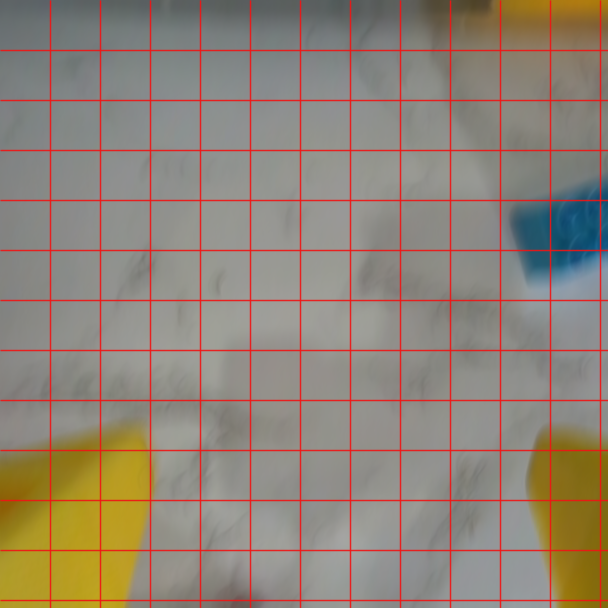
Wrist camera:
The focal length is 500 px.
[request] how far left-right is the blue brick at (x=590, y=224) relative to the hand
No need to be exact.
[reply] Roughly 4 inches right.
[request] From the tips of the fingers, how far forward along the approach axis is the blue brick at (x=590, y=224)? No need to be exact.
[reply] Around 5 inches to go.
